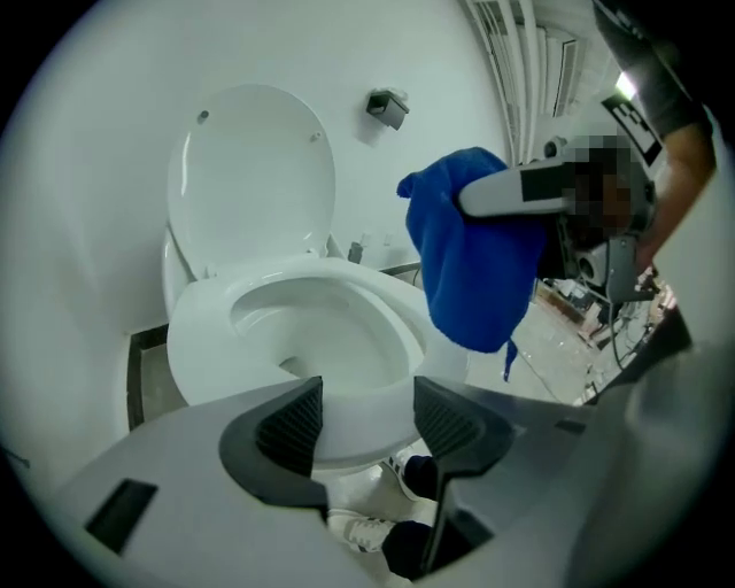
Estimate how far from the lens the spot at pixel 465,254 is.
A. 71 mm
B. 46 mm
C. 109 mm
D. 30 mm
C
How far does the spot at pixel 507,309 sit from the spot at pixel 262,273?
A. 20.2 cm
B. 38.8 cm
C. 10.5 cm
B
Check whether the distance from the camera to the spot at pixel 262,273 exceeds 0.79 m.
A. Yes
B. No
B
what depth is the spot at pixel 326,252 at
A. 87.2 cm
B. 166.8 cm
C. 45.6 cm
C
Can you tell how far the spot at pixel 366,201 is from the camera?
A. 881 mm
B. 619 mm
A
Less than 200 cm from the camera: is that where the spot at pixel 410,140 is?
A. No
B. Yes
B
